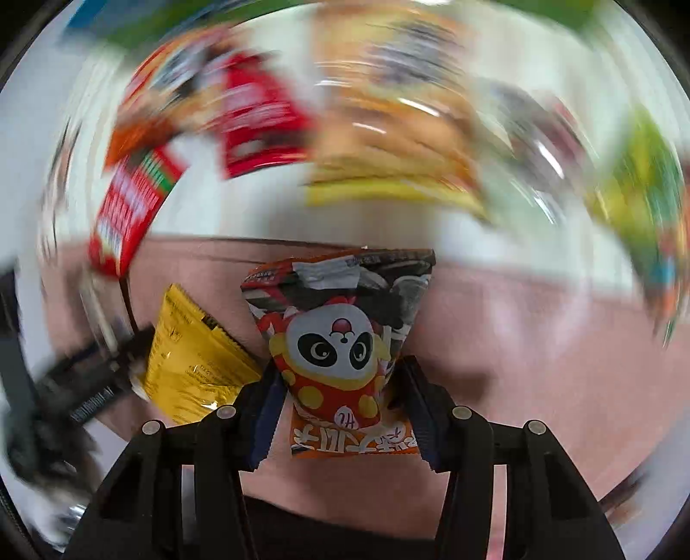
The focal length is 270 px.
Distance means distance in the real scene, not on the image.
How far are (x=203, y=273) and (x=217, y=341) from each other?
4.0 cm

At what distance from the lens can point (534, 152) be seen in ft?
0.280

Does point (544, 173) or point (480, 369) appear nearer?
point (544, 173)

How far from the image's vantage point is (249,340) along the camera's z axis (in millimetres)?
138

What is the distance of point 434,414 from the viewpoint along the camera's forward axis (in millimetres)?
76

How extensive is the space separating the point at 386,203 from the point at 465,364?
8.3 centimetres

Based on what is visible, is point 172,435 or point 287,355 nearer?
point 172,435

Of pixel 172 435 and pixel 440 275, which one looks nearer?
pixel 172 435

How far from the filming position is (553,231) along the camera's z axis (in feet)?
0.295

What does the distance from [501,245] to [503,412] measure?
8.5 centimetres

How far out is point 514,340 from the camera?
0.104m

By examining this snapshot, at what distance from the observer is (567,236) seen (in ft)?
0.287

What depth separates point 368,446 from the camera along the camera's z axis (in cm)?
11.3

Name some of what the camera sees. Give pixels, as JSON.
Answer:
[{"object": "yellow pack", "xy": [190, 358]}, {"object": "orange panda snack pack", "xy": [332, 340]}]

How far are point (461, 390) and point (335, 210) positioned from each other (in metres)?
0.106

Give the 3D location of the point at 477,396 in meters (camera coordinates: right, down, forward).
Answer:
(0.067, 0.054, 0.114)

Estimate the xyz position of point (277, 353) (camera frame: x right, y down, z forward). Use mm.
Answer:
(-24, 23, 94)

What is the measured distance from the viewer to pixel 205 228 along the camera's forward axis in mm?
134
